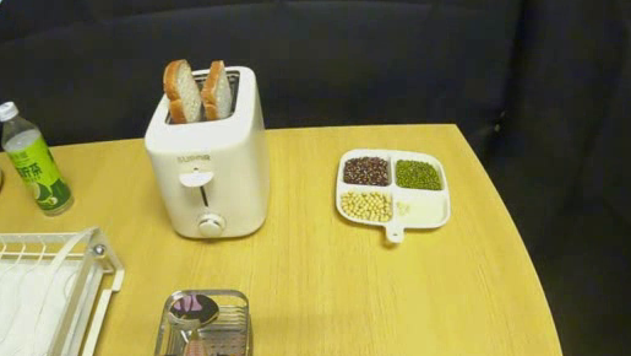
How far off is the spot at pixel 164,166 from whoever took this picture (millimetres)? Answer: 401
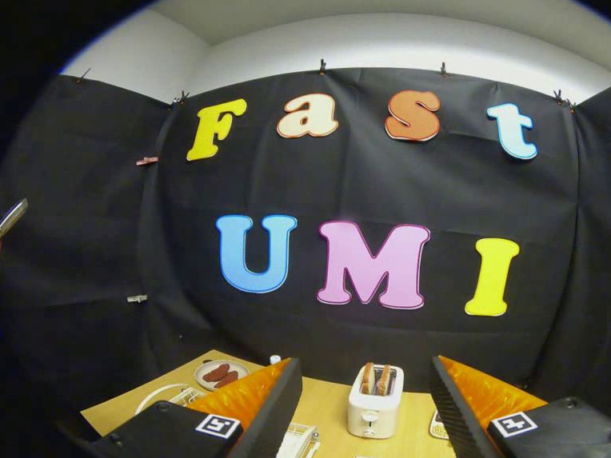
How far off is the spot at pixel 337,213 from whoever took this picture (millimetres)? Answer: 846
